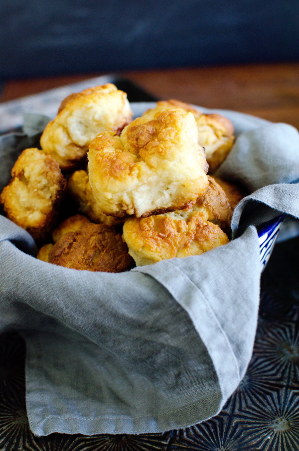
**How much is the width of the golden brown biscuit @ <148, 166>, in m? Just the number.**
0.065

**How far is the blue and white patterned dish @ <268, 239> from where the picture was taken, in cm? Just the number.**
34.5

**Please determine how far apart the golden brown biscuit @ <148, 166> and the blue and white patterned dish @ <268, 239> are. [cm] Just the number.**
9.1

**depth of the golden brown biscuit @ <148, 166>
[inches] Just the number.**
12.3

